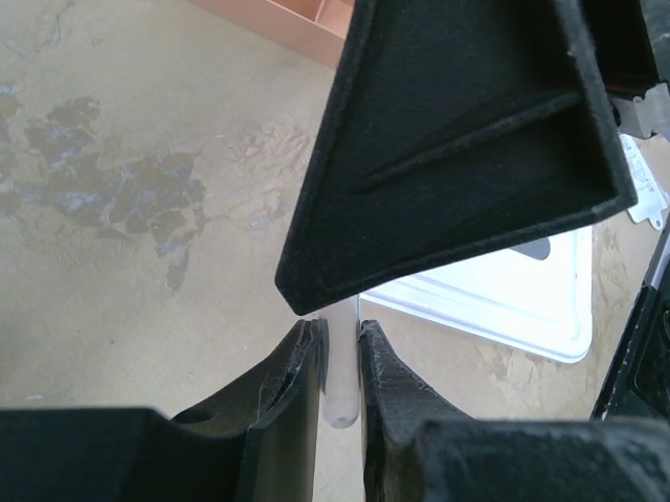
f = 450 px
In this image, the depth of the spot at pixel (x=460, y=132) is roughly 0.090 meters.
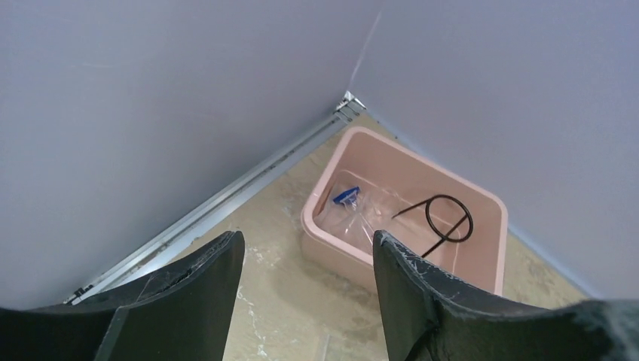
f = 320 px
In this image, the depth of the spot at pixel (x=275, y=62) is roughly 0.463 meters.
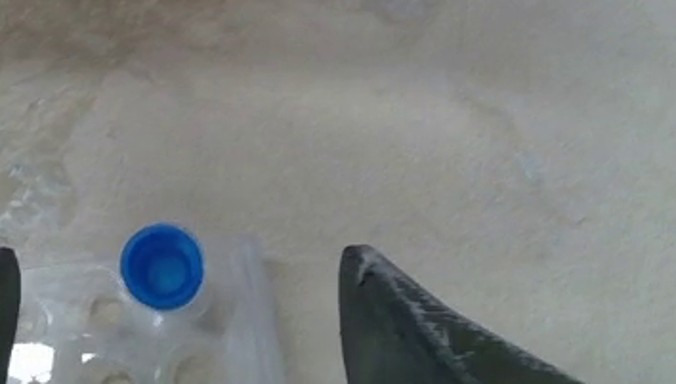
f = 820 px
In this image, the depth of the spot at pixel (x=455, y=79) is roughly 0.233 meters.
